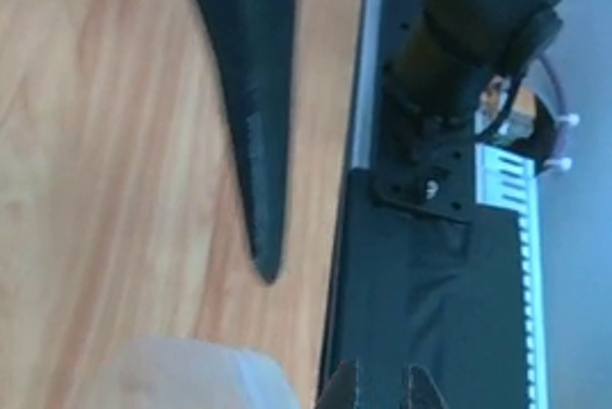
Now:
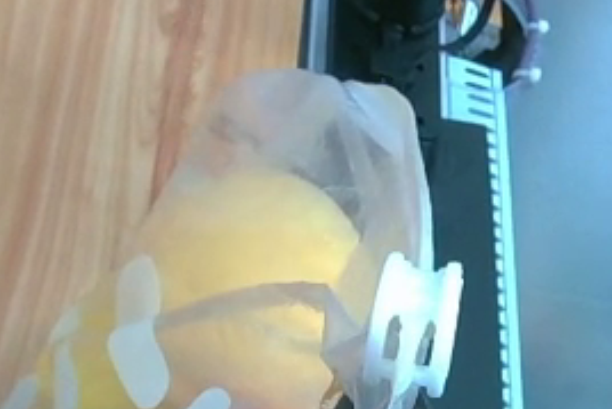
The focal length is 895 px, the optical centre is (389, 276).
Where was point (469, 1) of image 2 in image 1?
[503, 95]
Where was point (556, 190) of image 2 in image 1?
[584, 273]
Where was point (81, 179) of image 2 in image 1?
[144, 253]
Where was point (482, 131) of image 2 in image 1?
[515, 216]
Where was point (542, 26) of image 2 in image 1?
[572, 119]
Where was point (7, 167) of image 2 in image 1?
[79, 241]
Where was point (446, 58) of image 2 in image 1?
[481, 147]
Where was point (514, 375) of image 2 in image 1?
out of view
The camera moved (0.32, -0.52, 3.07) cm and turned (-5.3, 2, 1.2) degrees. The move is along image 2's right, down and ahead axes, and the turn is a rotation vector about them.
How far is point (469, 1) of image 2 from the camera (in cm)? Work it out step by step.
Match in image 1: (503, 95)
Lens distortion: small
With the camera's turn undone = (503, 95) rotated by (5.3, -2, -1.2) degrees = (469, 6)
Parallax in y = 6 - 1 = 5 px, too small to triangulate
Depth by eye ~ 57.7 cm
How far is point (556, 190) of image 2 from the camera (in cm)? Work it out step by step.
Match in image 1: (584, 273)
Lens distortion: small
With the camera's turn undone = (584, 273) rotated by (5.3, -2, -1.2) degrees = (551, 186)
Parallax in x = 551 - 556 = -5 px, too small to triangulate
Depth by eye ~ 55.2 cm
